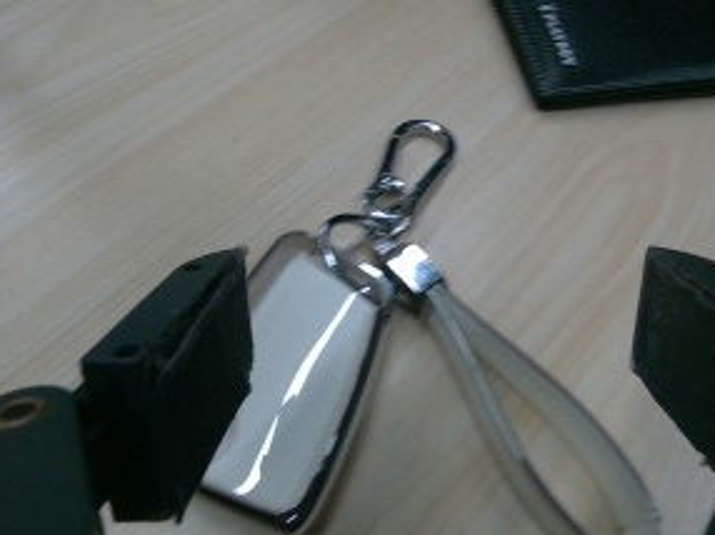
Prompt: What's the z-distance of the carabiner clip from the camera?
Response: The carabiner clip is at a depth of 16.4 cm.

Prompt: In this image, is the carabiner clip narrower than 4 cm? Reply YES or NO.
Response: YES

